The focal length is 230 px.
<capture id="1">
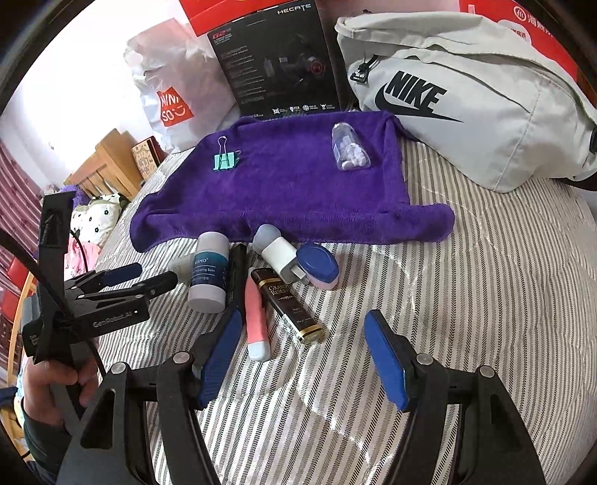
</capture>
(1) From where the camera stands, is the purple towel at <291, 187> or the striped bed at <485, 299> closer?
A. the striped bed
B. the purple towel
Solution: A.
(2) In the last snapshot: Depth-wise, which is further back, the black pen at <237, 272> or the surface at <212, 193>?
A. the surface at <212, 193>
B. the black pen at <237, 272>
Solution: A.
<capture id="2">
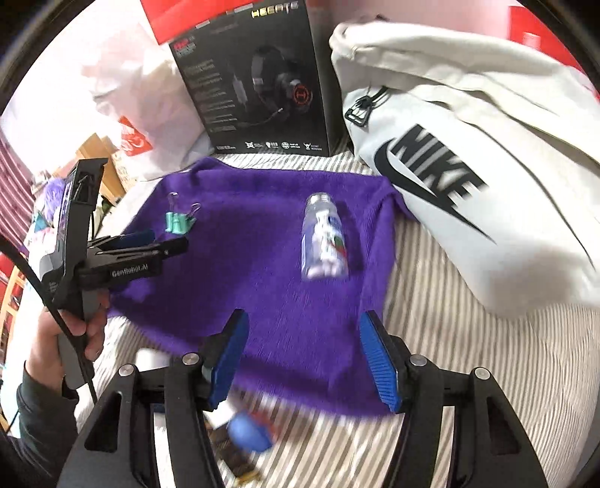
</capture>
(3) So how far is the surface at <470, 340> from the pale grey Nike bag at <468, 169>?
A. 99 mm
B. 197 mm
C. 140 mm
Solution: C.
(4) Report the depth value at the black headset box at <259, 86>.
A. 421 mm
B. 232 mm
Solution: B.
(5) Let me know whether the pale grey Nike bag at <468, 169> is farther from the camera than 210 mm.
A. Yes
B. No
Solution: B.
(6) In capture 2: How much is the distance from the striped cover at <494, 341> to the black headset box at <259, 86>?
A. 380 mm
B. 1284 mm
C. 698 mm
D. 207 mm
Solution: A.
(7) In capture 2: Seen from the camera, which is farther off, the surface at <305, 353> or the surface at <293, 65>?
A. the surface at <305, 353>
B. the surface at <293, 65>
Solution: B.
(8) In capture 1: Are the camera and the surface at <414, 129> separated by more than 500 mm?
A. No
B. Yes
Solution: A.
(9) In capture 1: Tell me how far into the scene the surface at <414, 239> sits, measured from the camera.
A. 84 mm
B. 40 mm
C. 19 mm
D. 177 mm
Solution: D.
